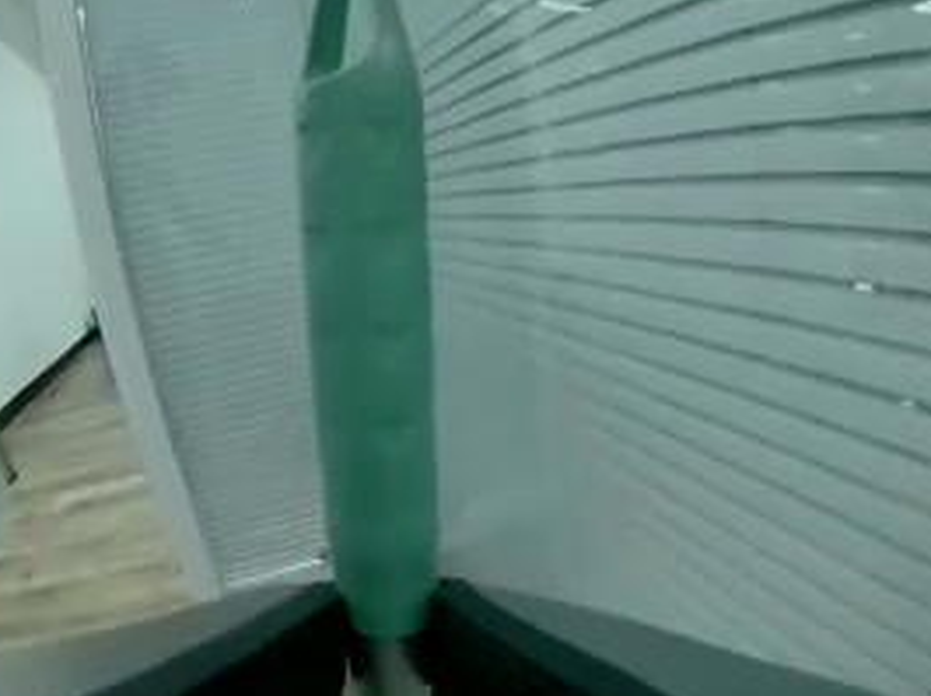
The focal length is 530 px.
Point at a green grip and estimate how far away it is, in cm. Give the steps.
Position in the image: (369, 285)
Edges: (305, 284), (427, 278)
Size in the image = √((427 - 305)² + (284 - 278)²) = 122 px
Actual size ≈ 2.0 cm
Depth = focal length × actual size / size in the image = 530 × 2.0 / 122 = 8.7 cm
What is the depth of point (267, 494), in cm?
104.2
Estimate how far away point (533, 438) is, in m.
0.475
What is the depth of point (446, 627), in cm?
9.3
